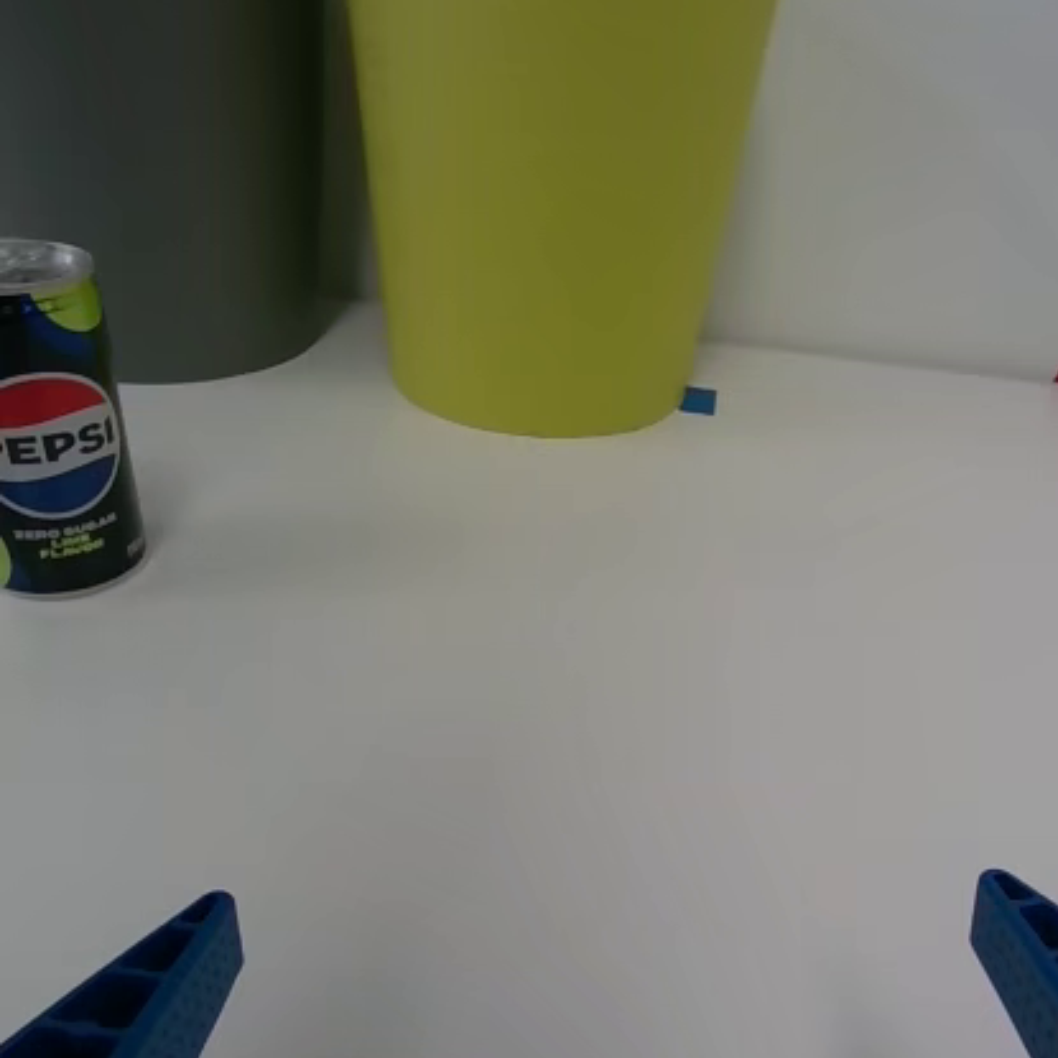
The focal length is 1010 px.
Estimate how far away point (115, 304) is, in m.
0.467
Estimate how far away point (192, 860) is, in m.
0.246
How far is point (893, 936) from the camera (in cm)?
24.7
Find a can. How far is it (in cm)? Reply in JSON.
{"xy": [70, 503], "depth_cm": 31.7}
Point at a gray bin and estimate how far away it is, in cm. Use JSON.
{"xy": [164, 26], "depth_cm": 40.6}
